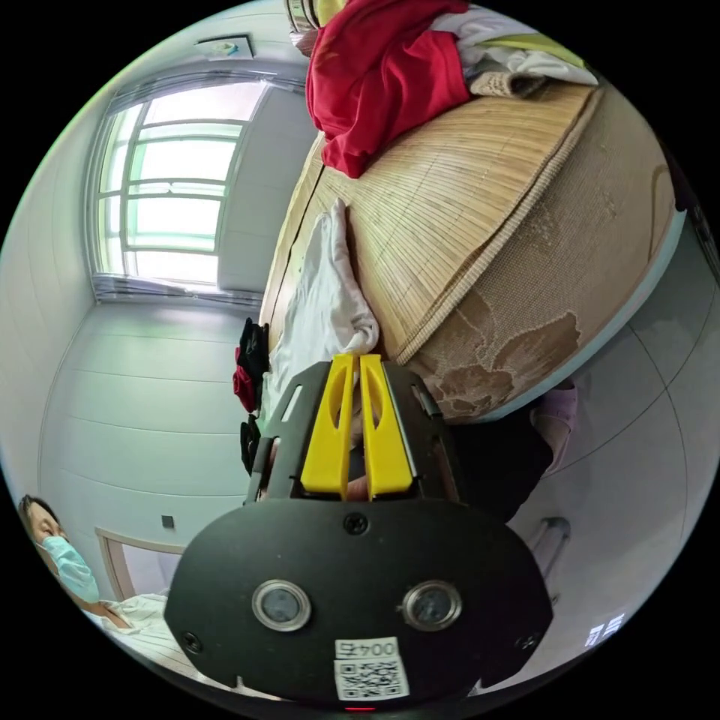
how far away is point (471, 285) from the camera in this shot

Point (471, 285) sits about 14.3 cm away.

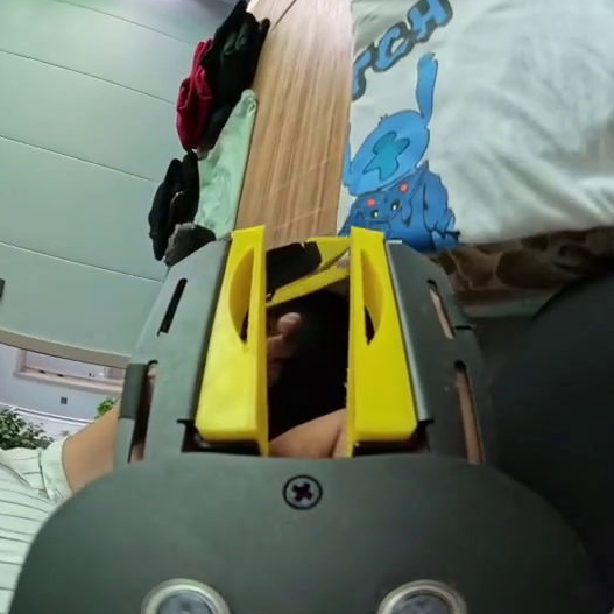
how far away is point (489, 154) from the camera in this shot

Point (489, 154) sits about 23.7 cm away.

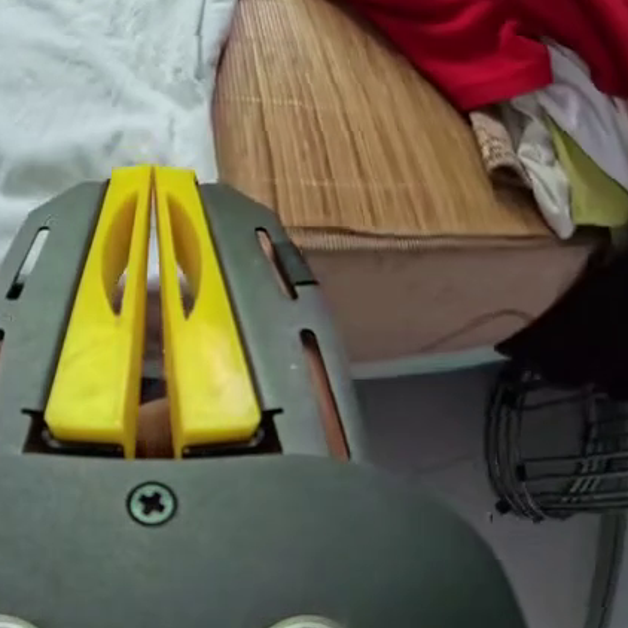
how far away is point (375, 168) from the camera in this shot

Point (375, 168) sits about 37.0 cm away.

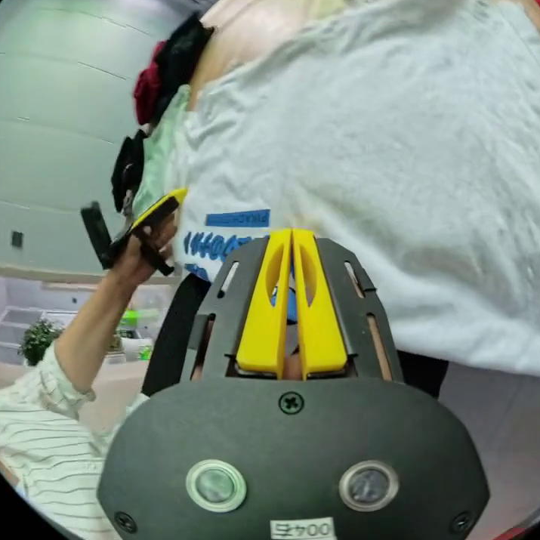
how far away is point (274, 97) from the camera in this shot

Point (274, 97) sits about 26.9 cm away.

